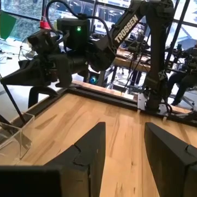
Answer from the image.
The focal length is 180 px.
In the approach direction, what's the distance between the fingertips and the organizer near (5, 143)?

23.5 cm

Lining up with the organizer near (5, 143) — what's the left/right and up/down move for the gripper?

left: 24.1 cm and down: 16.6 cm

